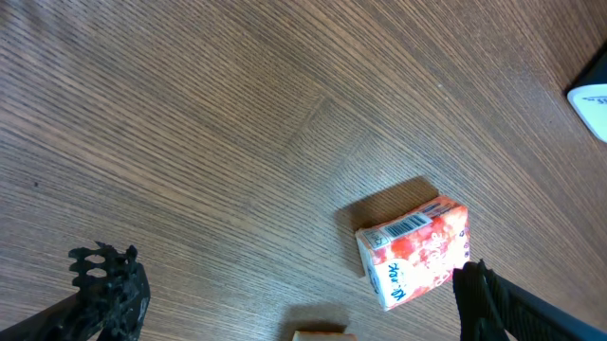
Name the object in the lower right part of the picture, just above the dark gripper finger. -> It is a small printed carton with a barcode on one side.
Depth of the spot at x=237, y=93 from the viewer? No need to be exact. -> The camera is separated from the spot at x=237, y=93 by 158 millimetres.
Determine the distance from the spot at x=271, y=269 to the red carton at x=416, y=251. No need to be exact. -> As the crow flies, the spot at x=271, y=269 to the red carton at x=416, y=251 is 95 millimetres.
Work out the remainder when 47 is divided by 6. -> The remainder is 5.
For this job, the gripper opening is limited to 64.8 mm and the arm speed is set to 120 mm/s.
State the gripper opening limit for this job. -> 64.8 mm
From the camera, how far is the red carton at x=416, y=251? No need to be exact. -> Along the camera's viewing axis, the red carton at x=416, y=251 is 195 millimetres out.
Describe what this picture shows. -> A wood-grain surface seen from above holds a small red-and-white printed carton, with dark gripper fingers at the lower edge and parts of other objects at the right and bottom edges.
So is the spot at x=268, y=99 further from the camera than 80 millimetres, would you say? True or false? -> True.
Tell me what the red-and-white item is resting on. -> It is resting on a brown wood-grain surface.
